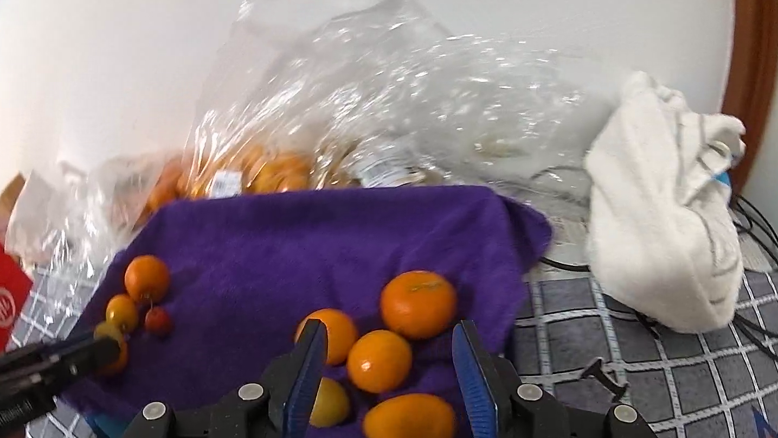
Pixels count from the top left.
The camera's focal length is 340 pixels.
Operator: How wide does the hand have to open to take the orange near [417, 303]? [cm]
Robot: 4.3 cm.
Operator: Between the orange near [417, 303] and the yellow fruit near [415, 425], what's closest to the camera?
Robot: The yellow fruit.
